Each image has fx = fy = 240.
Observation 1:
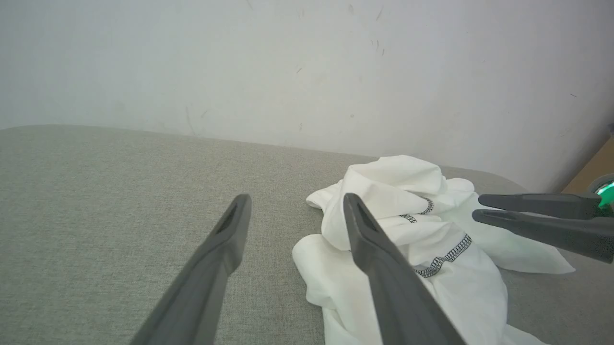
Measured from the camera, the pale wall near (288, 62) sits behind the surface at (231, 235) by 43 centimeters.
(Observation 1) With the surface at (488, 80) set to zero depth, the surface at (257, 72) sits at -8 centimeters.
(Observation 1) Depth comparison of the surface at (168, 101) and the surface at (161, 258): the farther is the surface at (168, 101).
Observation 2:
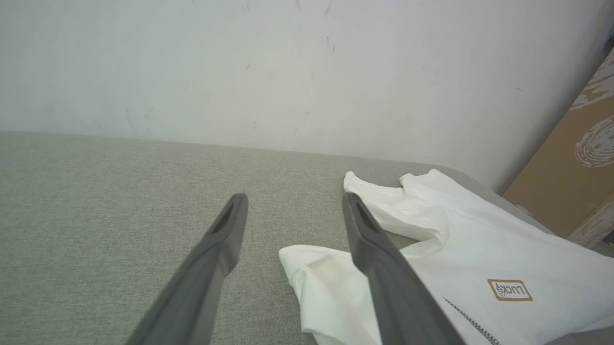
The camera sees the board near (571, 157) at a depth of 76 centimeters.
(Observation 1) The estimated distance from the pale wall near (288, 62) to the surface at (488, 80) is 52 centimeters.
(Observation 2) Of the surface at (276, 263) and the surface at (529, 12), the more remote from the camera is the surface at (529, 12).
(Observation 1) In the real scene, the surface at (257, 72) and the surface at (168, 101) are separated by 21 centimeters, point to point.
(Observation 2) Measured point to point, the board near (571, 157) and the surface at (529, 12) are 49 centimeters apart.
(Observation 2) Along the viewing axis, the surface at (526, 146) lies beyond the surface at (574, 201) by 17 centimeters.
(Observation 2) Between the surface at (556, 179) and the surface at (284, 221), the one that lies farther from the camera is the surface at (556, 179).
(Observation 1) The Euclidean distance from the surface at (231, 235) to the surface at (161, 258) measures 16 centimeters.
